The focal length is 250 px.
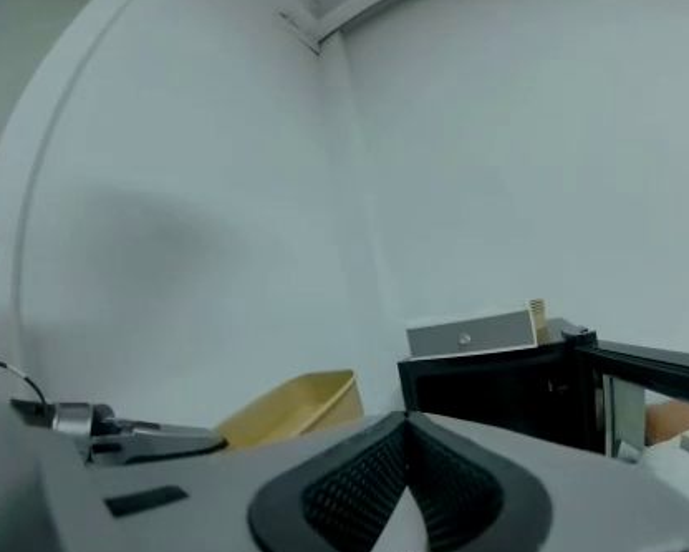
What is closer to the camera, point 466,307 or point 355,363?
point 466,307

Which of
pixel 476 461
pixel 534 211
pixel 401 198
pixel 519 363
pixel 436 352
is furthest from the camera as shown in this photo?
pixel 401 198

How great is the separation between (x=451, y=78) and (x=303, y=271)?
0.91 metres

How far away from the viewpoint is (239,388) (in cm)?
56.5

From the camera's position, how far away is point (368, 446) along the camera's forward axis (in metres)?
0.07

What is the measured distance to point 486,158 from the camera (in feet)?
2.25

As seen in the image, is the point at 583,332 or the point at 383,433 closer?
the point at 383,433

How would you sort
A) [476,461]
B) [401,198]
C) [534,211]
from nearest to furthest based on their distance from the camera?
[476,461]
[534,211]
[401,198]

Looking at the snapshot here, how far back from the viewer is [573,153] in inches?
20.21

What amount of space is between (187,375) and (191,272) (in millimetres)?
224

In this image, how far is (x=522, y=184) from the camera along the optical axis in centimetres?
61.3

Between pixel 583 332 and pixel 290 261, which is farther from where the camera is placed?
pixel 290 261

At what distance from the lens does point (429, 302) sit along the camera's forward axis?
771 mm

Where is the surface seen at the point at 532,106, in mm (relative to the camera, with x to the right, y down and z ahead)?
(578, -581, 589)

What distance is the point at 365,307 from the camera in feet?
2.90

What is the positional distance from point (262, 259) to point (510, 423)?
741mm

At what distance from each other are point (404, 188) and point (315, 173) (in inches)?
14.11

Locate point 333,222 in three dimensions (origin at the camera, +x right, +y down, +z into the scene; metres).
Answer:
(-0.045, -0.205, 0.979)

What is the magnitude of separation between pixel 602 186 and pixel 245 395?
3.683 ft

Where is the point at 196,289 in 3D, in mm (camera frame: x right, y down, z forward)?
(-342, 26, 561)

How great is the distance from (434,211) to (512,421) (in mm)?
657

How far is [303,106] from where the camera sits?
1.01 m

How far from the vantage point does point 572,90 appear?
1.636 feet
